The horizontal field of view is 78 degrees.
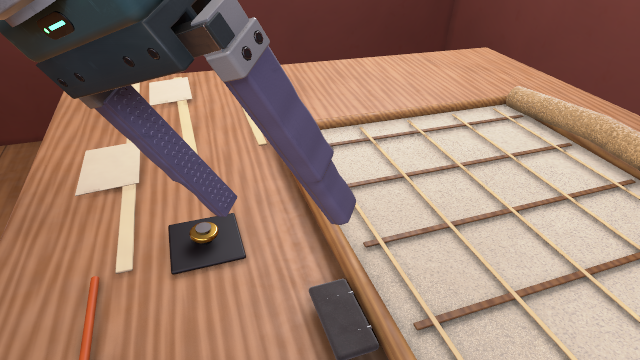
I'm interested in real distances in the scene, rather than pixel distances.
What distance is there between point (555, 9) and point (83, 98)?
7.986 feet

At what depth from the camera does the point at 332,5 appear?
8.130ft

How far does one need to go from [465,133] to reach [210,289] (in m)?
0.739

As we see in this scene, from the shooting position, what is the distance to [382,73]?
1409mm

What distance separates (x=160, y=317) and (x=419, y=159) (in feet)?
2.031

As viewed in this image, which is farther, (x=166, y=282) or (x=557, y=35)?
(x=557, y=35)

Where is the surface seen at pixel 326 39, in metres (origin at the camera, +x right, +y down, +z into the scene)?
(0.043, -0.923, 2.588)

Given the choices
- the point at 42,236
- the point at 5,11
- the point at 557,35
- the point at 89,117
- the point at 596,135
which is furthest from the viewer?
the point at 557,35

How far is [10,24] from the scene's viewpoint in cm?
13.6

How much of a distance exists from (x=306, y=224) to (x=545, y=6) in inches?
82.18

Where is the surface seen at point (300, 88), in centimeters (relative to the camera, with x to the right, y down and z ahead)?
(-6.3, -29.5, 127.1)

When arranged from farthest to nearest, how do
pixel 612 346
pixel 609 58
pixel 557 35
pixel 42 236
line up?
1. pixel 557 35
2. pixel 609 58
3. pixel 42 236
4. pixel 612 346

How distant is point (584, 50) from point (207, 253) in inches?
82.79

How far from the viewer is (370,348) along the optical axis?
0.502 metres

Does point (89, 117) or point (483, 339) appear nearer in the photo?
point (483, 339)

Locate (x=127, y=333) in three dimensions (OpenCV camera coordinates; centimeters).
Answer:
(-26.4, 21.1, 54.1)

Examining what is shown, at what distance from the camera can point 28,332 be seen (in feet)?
1.763

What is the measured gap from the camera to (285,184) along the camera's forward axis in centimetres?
83.8

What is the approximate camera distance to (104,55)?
14.4 centimetres

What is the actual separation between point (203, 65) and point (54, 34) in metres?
2.443

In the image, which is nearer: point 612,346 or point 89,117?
point 612,346

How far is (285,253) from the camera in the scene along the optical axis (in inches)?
26.51

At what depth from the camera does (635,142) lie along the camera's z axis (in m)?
0.861
